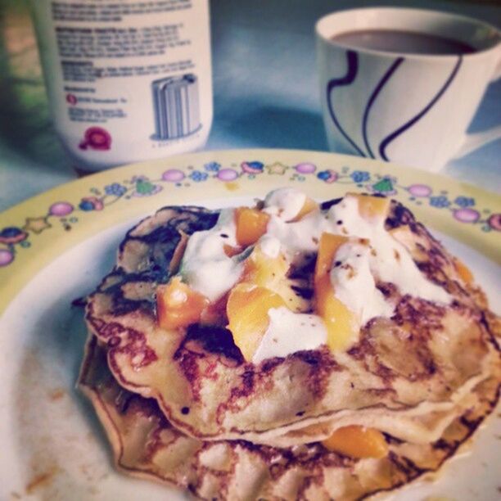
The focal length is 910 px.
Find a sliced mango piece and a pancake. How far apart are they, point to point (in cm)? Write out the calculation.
Sliced mango piece: pixel (327, 297), depth: about 30.0 cm
Pancake: pixel (299, 383), depth: about 29.2 cm
Offset across the image: about 2.9 cm
Depth offset = 30.0 - 29.2 = 0.8 cm
Distance = sqrt(offset across the image^2 + depth offset^2) = sqrt(2.9^2 + 0.8^2) = 3.0 cm
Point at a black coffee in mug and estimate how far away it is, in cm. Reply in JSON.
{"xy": [402, 42], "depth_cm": 45.7}
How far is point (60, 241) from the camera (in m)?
0.36
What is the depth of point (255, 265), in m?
0.30
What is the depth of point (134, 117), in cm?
40.3
